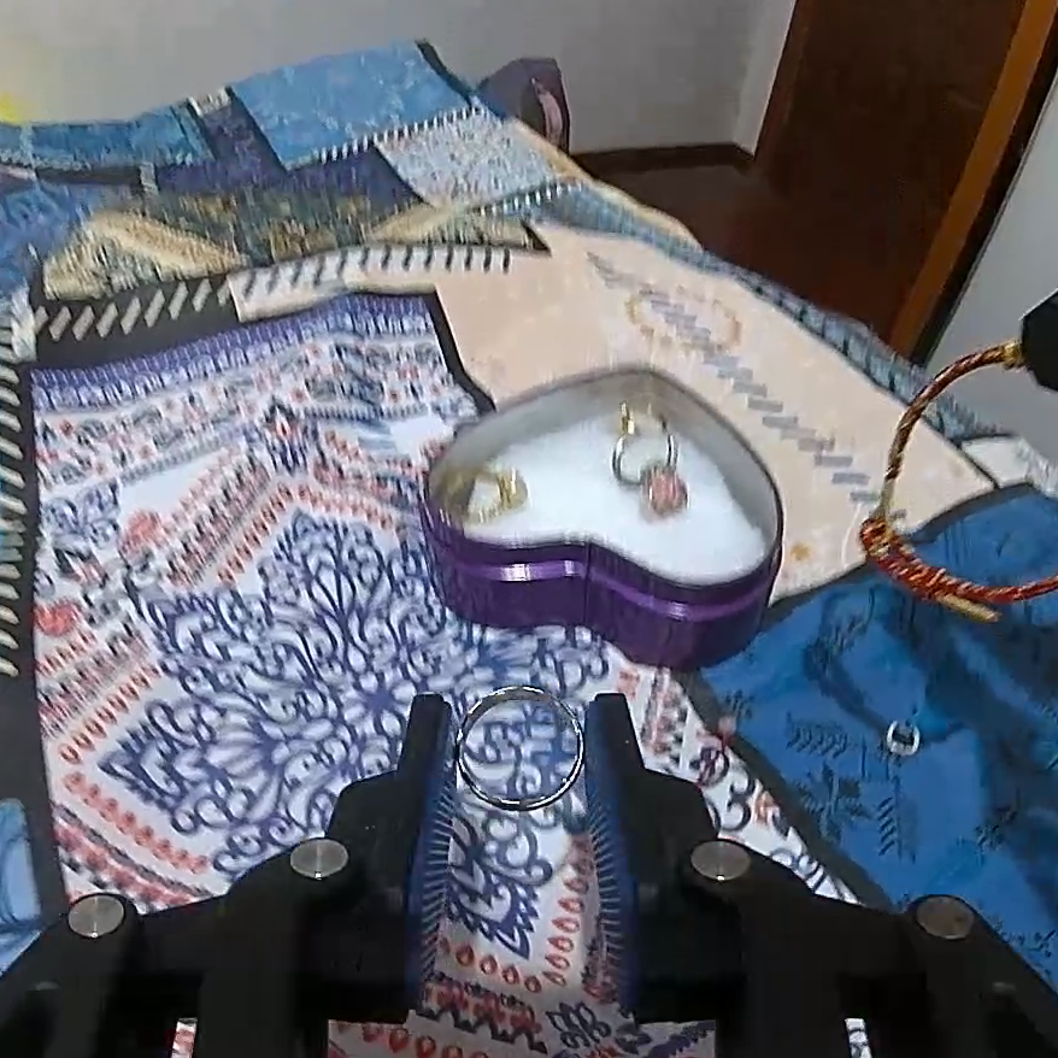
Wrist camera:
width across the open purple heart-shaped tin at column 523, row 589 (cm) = 10.1
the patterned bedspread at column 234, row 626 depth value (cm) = 19.3
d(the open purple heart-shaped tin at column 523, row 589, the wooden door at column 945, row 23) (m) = 1.903
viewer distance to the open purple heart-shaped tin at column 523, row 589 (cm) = 19.5
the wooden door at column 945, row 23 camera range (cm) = 123.9
